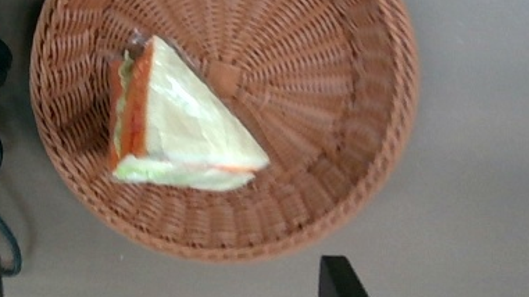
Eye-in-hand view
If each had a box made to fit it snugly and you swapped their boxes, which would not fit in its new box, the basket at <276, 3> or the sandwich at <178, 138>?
the basket
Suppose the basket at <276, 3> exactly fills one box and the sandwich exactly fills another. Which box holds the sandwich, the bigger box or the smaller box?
the smaller box
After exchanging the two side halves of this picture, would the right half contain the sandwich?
yes
